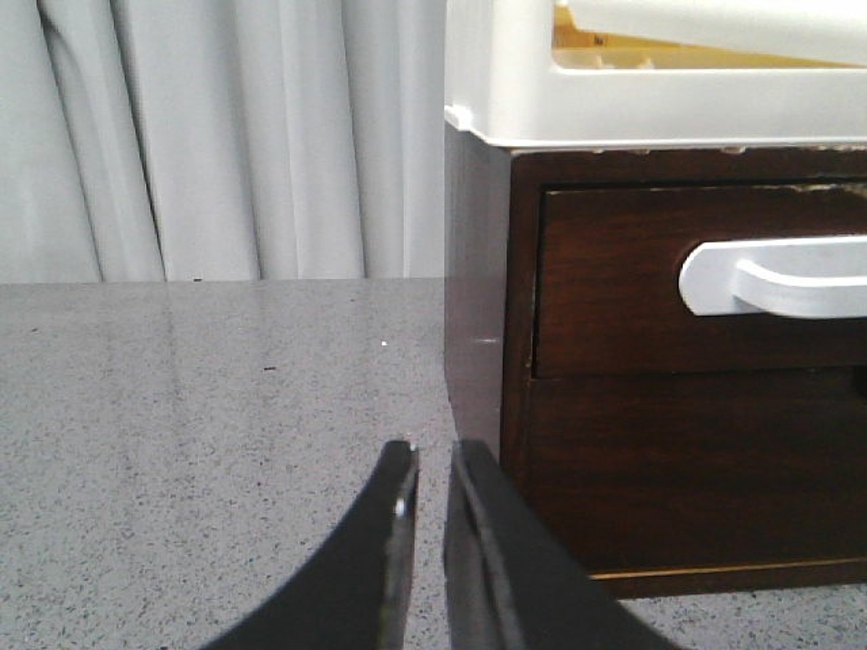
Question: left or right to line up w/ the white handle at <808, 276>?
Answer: right

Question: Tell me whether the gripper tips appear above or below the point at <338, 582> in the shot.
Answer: above

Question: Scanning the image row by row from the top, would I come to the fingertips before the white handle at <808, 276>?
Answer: no

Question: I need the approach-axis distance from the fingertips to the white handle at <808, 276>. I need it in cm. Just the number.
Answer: 14.0

